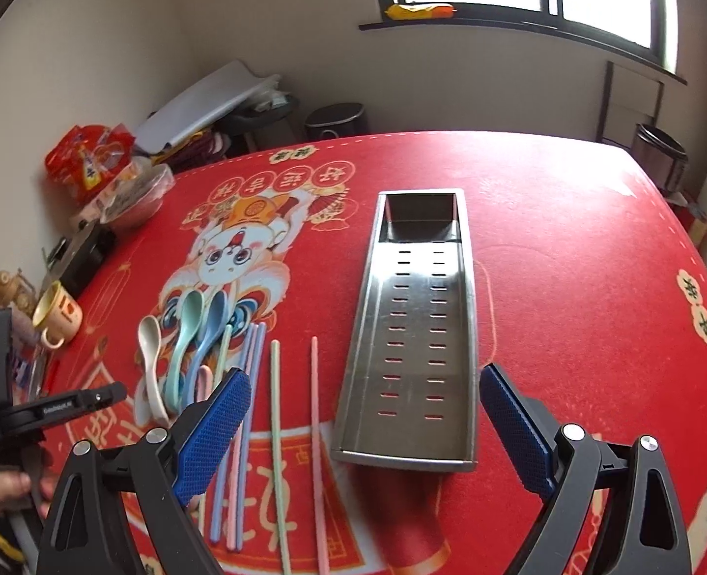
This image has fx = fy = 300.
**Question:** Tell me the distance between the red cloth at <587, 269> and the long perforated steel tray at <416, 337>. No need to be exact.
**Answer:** ~8 inches

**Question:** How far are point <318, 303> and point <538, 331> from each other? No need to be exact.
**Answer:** ~9 inches

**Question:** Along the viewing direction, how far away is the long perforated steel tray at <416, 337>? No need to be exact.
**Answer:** ~10 inches

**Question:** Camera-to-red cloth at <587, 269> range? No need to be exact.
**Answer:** ~10 inches

